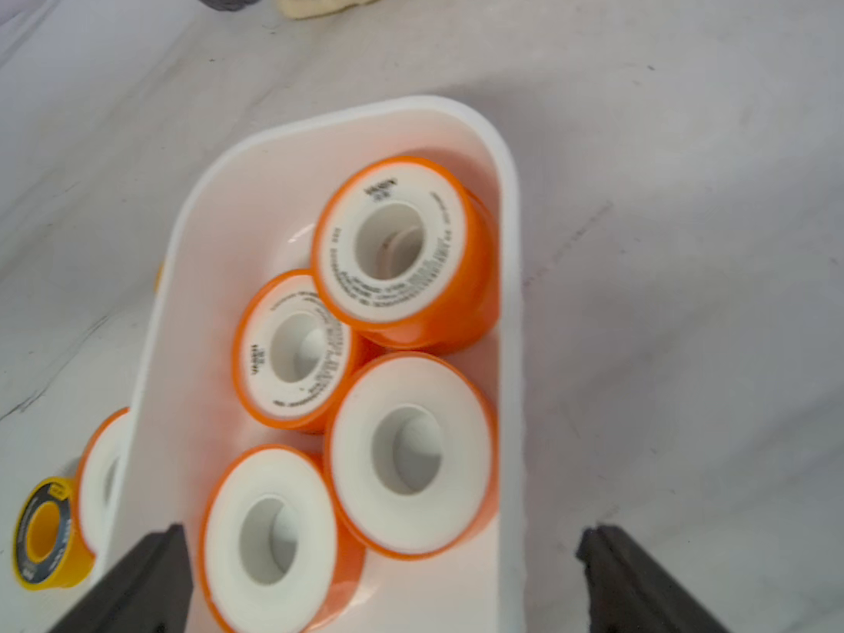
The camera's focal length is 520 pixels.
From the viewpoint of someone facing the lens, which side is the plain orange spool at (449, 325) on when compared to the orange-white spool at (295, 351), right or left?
left
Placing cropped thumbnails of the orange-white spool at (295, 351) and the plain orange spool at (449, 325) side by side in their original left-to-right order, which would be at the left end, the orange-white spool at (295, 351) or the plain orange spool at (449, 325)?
the orange-white spool
